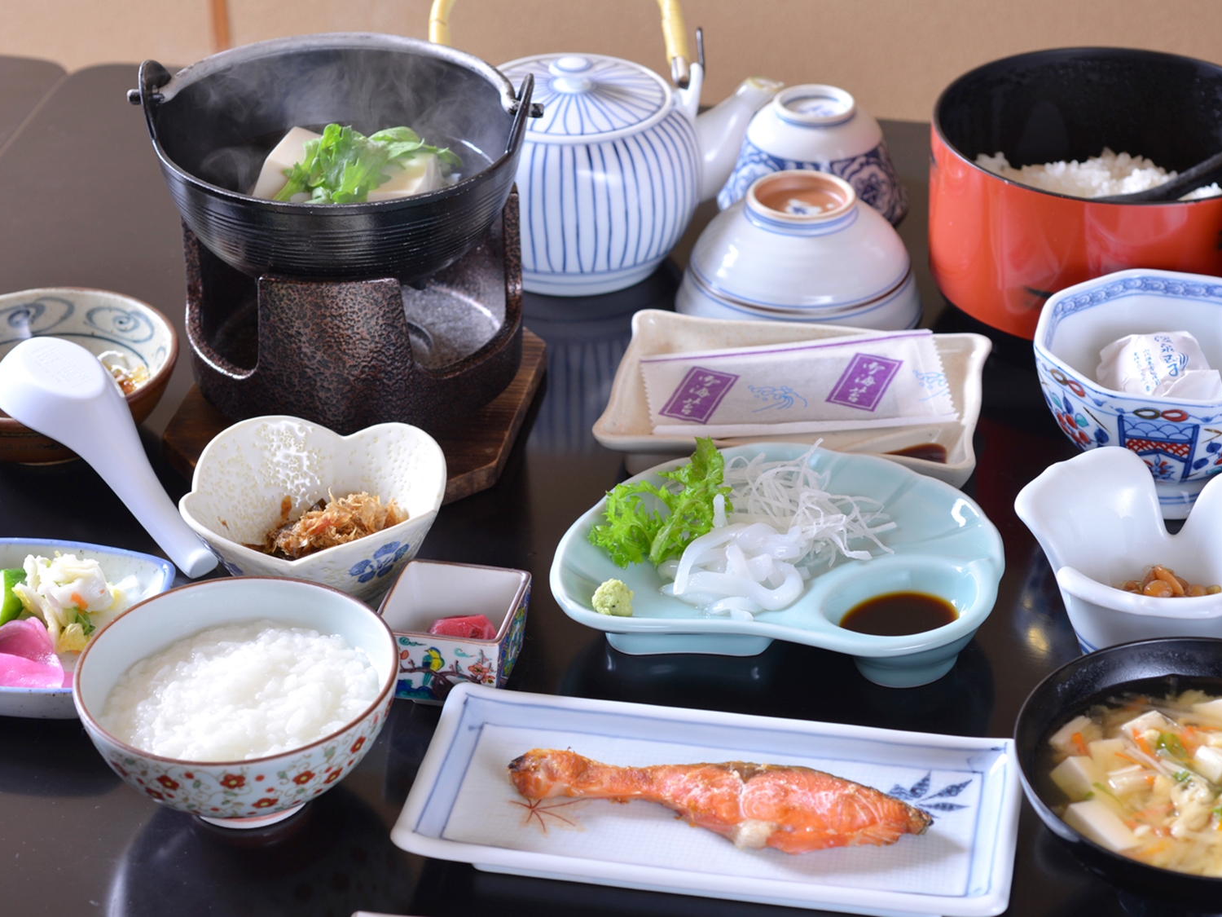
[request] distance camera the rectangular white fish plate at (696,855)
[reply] 0.636 meters
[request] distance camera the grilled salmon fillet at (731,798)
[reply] 0.645 meters
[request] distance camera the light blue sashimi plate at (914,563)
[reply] 0.745 meters
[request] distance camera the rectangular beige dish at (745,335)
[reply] 0.869 meters
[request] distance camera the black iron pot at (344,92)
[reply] 0.835 meters
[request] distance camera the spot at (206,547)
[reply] 0.746 meters
